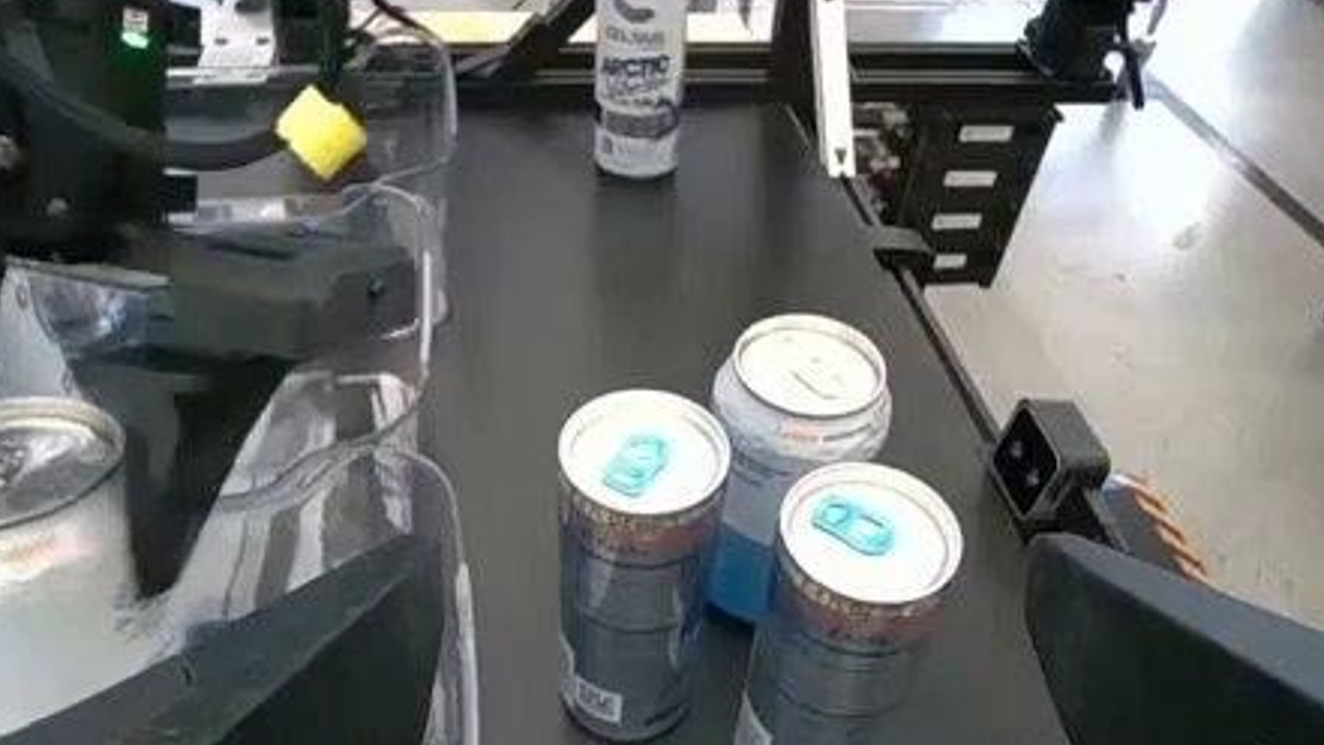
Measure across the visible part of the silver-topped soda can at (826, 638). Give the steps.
Actual span ≈ 4.5 cm
Endpoints: (764, 618), (912, 667)
Apparent span = √((912 - 764)² + (667 - 618)²) = 156 px
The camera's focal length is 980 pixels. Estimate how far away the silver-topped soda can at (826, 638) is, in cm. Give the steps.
Distance = focal length × actual span / apparent span = 980 × 4.5 / 156 = 28.3 cm
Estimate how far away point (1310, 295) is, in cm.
215.0
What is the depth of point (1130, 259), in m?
2.211
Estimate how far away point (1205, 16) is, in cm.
345.7
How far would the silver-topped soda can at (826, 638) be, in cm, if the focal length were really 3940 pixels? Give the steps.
Distance = focal length × actual span / apparent span = 3940 × 4.5 / 156 = 113.7 cm
